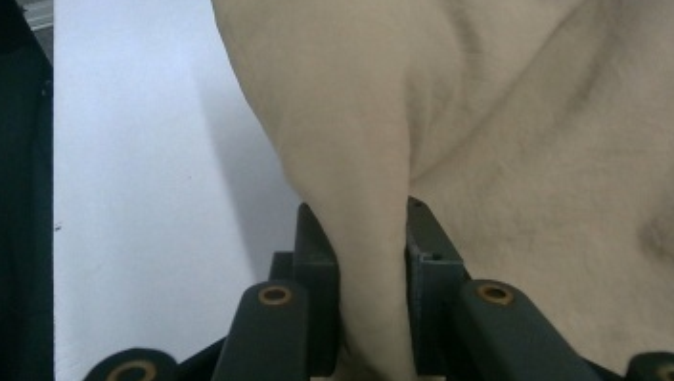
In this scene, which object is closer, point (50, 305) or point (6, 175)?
point (50, 305)

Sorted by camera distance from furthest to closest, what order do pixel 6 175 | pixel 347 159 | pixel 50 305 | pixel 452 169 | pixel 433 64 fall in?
pixel 6 175, pixel 50 305, pixel 452 169, pixel 433 64, pixel 347 159

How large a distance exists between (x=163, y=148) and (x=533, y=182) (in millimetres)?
136

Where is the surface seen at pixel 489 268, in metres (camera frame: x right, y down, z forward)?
(0.043, 0.022, 0.119)

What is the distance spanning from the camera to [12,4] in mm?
352

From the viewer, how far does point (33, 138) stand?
0.27m

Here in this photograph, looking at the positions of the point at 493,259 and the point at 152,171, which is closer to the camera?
the point at 493,259

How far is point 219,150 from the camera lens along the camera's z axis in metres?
0.16

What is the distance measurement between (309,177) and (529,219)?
3.06 inches

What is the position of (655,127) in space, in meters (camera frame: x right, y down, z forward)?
(0.108, -0.021, 0.145)

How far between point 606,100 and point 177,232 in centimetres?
16.1

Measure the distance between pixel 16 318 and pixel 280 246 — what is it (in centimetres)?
16.4

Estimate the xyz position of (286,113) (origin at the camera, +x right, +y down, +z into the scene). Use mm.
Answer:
(-11, -16, 89)

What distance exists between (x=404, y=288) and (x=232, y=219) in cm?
8.9

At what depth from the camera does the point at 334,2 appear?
3.78 inches

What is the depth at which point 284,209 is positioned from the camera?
6.02 inches

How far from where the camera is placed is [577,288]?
116 millimetres

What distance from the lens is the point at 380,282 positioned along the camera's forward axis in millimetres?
78

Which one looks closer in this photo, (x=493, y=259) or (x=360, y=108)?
(x=360, y=108)

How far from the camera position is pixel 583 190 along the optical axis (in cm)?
13.4

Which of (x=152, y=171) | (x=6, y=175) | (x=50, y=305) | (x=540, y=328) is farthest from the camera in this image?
(x=6, y=175)

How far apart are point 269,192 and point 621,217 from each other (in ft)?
0.38

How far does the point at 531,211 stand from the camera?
129 millimetres
